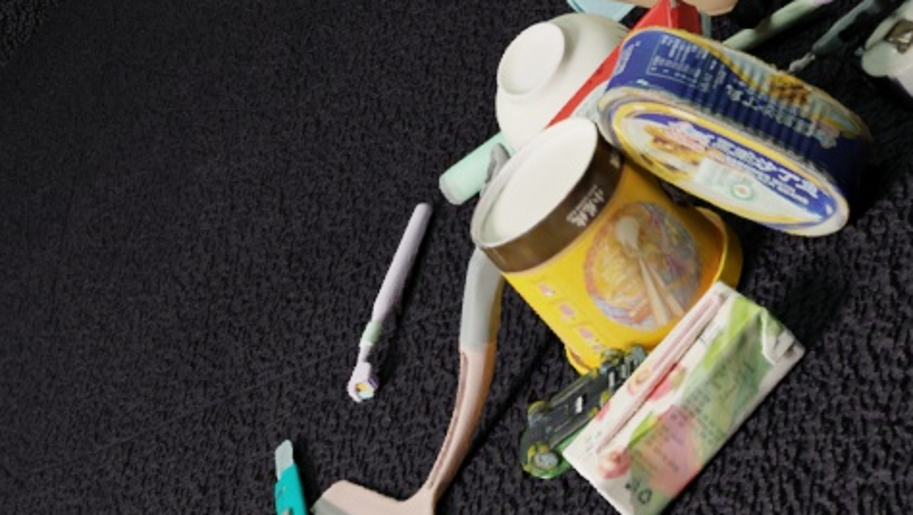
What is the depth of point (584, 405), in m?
0.924
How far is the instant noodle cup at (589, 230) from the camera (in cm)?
98.3
